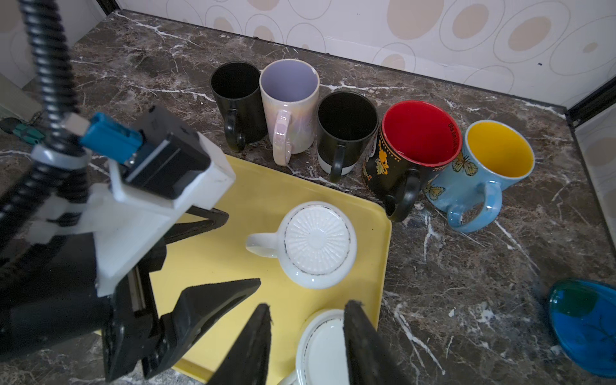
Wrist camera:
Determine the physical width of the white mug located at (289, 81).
Maybe 77 mm.

